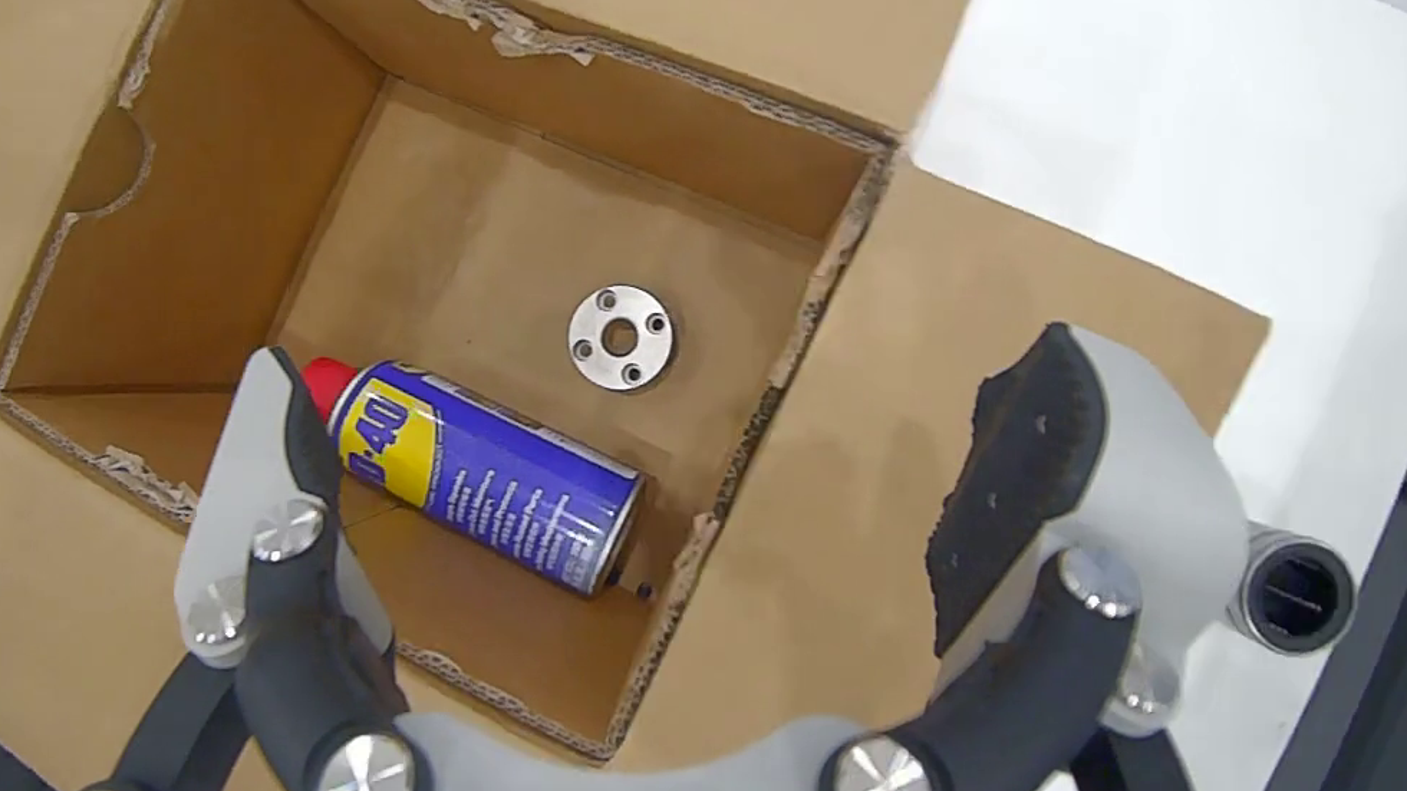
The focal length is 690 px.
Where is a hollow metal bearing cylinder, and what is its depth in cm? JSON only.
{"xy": [618, 326], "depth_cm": 37.7}
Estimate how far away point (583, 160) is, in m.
0.403
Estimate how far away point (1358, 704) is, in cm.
50.7
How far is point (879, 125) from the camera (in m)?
0.225
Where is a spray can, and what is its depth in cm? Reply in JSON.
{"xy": [490, 473], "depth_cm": 33.0}
